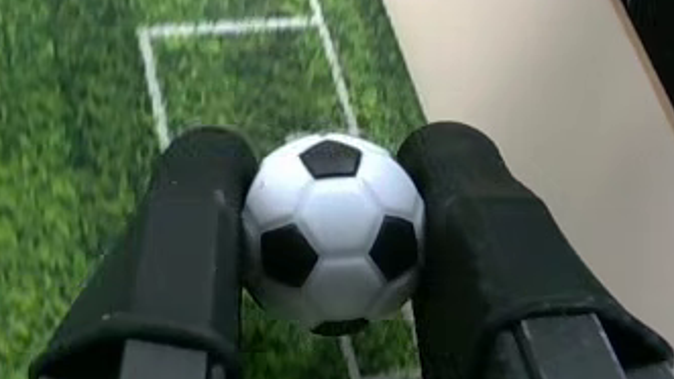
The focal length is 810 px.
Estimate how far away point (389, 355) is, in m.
0.109
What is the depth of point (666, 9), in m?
0.320
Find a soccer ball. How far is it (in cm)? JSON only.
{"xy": [332, 233], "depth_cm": 8.2}
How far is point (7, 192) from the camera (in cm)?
11.0
